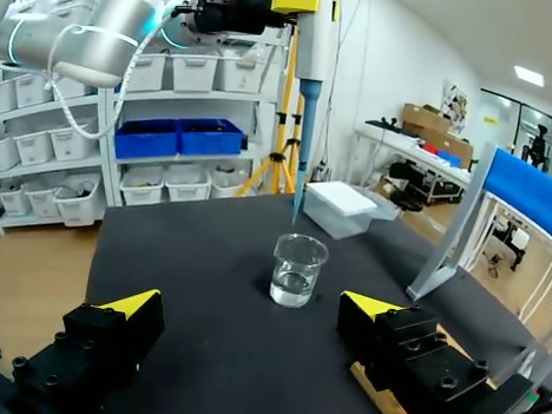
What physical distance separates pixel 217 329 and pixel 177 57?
1440 millimetres

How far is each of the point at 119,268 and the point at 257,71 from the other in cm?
149.7

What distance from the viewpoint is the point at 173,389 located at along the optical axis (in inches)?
7.28

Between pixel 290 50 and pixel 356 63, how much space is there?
1.365 metres

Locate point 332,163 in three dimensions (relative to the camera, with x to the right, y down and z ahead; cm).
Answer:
(65.7, -50.6, 283.1)

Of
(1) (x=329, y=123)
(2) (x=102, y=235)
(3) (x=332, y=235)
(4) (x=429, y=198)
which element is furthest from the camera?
(4) (x=429, y=198)

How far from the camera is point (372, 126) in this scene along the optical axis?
2192mm

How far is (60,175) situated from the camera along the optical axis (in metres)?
1.380

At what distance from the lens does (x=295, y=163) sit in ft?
6.708

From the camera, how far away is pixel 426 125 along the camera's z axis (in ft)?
9.130

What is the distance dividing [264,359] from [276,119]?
162.3 centimetres

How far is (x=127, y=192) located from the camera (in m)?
1.450

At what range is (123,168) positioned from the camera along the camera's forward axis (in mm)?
1574

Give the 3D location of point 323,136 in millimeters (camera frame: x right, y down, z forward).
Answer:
(521, -755, 2571)

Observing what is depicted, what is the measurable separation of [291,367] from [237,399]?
0.071 meters

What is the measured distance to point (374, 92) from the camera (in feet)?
8.561

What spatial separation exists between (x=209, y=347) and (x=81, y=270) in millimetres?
1399

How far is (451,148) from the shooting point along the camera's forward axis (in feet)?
8.072

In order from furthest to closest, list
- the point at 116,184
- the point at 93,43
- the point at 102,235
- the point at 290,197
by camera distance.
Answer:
the point at 116,184 → the point at 290,197 → the point at 102,235 → the point at 93,43

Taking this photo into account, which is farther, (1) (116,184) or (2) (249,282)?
(1) (116,184)

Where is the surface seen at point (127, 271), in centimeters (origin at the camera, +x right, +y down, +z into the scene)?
(-21.8, 9.8, 31.5)

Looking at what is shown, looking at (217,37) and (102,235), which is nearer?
(217,37)

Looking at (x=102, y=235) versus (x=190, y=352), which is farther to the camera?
(x=102, y=235)
